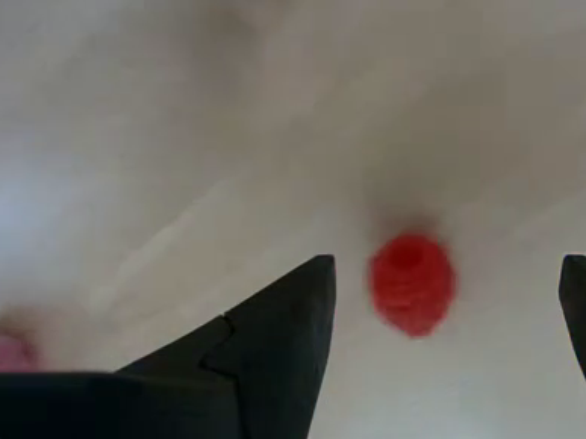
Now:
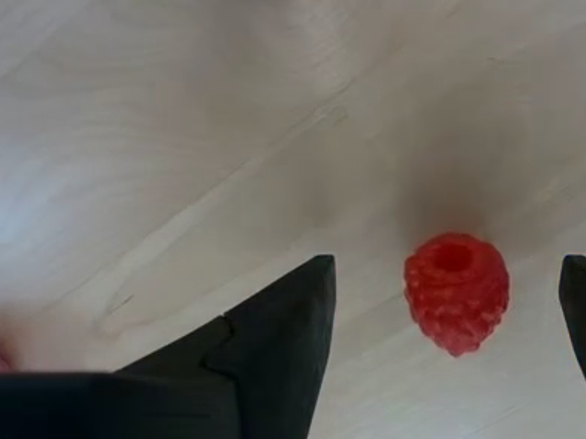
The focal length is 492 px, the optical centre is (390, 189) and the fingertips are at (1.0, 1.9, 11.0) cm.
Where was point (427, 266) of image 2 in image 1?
[384, 265]
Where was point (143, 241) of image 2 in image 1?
[142, 245]
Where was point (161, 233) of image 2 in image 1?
[157, 238]
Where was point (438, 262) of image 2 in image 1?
[393, 262]
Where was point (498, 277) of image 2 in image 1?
[447, 273]
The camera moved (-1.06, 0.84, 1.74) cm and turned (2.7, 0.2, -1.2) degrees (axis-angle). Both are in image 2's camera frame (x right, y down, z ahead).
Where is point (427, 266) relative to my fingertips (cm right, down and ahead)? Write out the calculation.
Match in image 1: (384, 265)
Lens distortion: small
Without the rotation = (384, 265) rotated by (-2.7, -0.2, 1.2) degrees = (380, 289)
Shift in x = 380 - 427 = -47 px
Pixels from centre = 380 - 390 = -10 px
Depth = (focal length * move right - pixels from centre * move ahead) / shift = (492 * (-1.06) - (-10) * 1.74) / (-47) = (-521.52 - (-17.4)) / (-47) = -504.12 / (-47) = 10.7 cm
Right of the camera = (x - centre x) * depth / focal length = (427 - 390) * 10.7 / 492 = 0.8 cm
Down from the camera = (y - centre y) * depth / focal length = (266 - 189) * 10.7 / 492 = 1.7 cm
Offset = (right, down, depth) - fingertips = (0.8, 1.7, 10.7) - (1.0, 1.9, 11.0) = (-0.2, -0.2, -0.3) cm
Would the fingertips close on that exact spot? yes
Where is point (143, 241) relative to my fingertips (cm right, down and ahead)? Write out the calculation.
Match in image 1: (142, 245)
Lens distortion: small
Without the rotation = (142, 245) rotated by (-2.7, -0.2, 1.2) degrees = (137, 263)
Shift in y = 263 - 241 = 22 px
Pixels from centre = 263 - 189 = 74 px
Depth = (focal length * move down - pixels from centre * move ahead) / shift = (492 * 0.84 - 74 * 1.74) / 22 = (413.28 - 128.76) / 22 = 284.52 / 22 = 12.9 cm
Right of the camera = (x - centre x) * depth / focal length = (143 - 390) * 12.9 / 492 = -6.5 cm
Down from the camera = (y - centre y) * depth / focal length = (241 - 189) * 12.9 / 492 = 1.4 cm
Offset = (right, down, depth) - fingertips = (-6.5, 1.4, 12.9) - (1.0, 1.9, 11.0) = (-7.5, -0.5, 1.9) cm
Would the fingertips close on that exact spot? no
